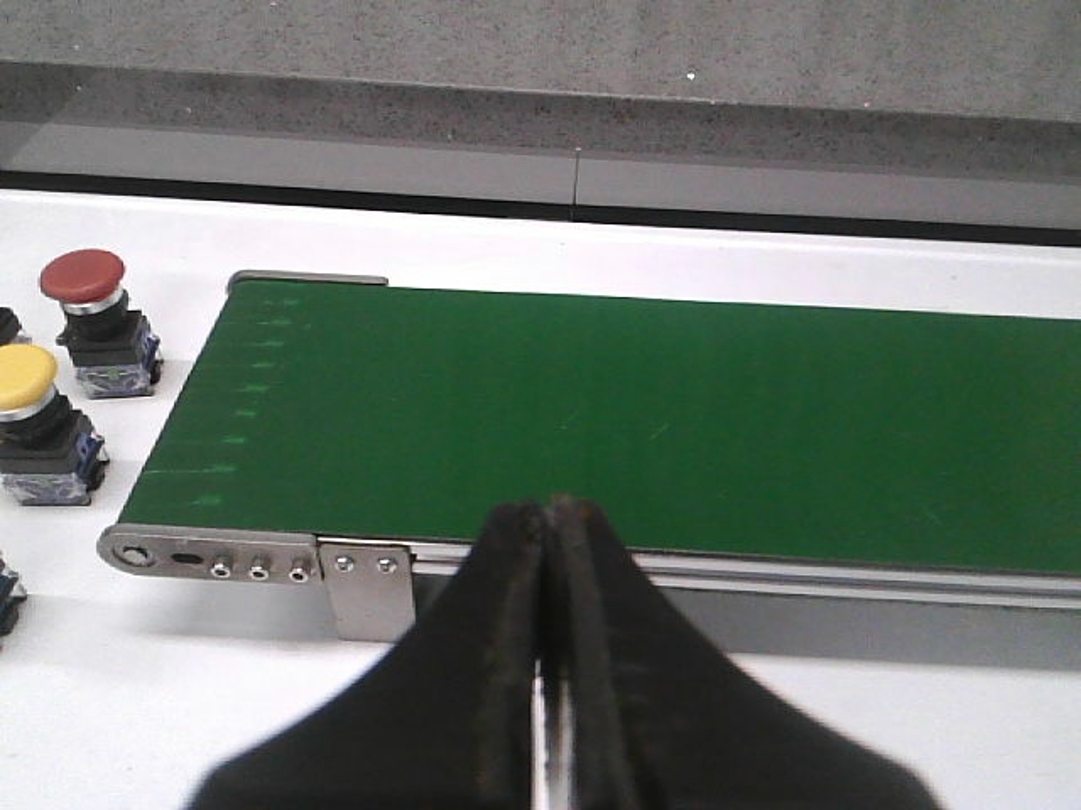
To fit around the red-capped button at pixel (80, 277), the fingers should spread 3.7 cm.
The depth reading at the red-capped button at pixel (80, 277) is 39.8 cm.
